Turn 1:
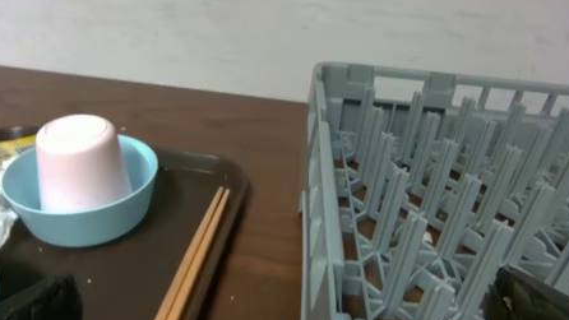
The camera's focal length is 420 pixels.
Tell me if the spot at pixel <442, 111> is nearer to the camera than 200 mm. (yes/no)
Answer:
no
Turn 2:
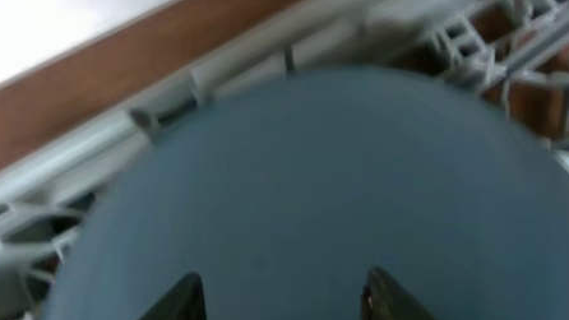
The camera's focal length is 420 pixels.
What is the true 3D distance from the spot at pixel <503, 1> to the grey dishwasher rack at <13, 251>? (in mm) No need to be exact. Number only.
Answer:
312
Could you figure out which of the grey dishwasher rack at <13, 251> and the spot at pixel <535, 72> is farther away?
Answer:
spot at pixel <535, 72>
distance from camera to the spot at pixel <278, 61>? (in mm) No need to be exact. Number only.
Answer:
182
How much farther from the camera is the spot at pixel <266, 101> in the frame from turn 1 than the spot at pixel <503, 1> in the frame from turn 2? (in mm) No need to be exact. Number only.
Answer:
363
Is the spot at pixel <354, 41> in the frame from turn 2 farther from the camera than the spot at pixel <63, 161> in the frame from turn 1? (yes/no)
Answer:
no
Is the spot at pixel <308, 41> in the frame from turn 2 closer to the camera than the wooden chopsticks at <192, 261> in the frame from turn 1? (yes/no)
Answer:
yes
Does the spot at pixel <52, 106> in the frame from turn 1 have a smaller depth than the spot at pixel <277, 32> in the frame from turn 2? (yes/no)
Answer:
no
